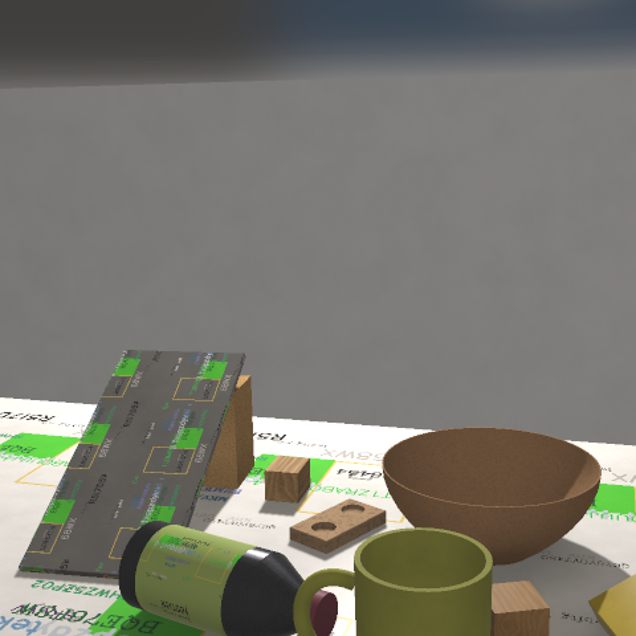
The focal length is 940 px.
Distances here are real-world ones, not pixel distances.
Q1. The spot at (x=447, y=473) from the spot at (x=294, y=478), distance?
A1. 0.13 m

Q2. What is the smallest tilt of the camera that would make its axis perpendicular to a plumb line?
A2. 13°

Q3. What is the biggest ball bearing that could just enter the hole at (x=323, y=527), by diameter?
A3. 0.02 m

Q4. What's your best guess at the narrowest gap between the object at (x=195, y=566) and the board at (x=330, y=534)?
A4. 0.10 m

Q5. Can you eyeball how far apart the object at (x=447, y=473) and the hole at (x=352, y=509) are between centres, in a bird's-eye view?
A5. 0.12 m

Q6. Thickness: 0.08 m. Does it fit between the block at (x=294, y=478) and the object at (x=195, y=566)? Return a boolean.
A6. True

